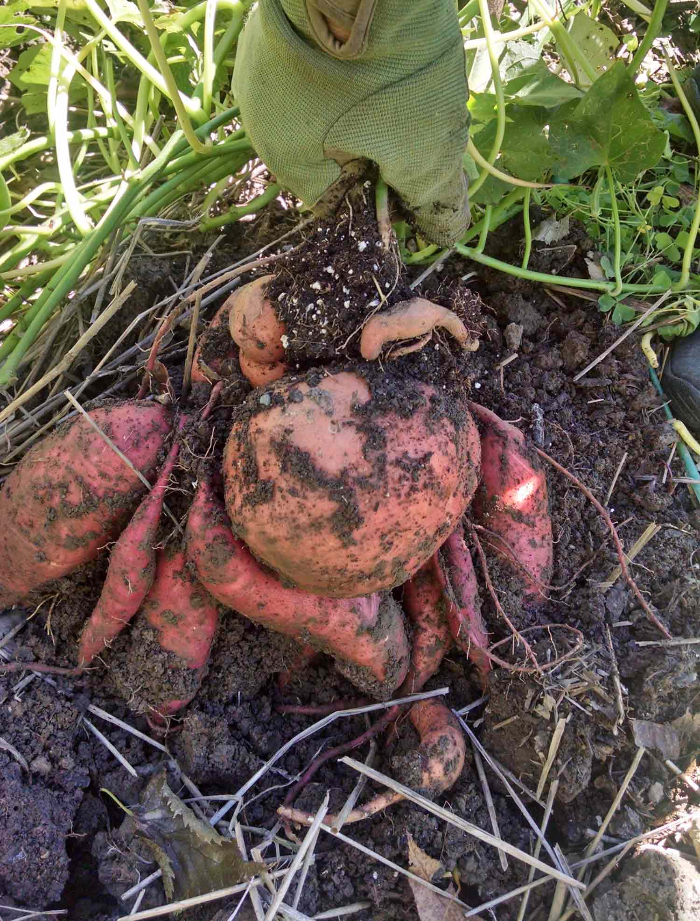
Is the gap between the camera and the long thin sweet potato at (128, 570) smaller than 30 centimetres?
=> No
Is the gap between the camera and the thin root at (615, 540) smaller than 100 centimetres?
=> Yes
Is the gap between the camera and the green leaf at (187, 845) smaller than 30 centimetres?
=> No
Is the gap between the camera and point (209, 427) smaller than 91 centimetres?
=> Yes
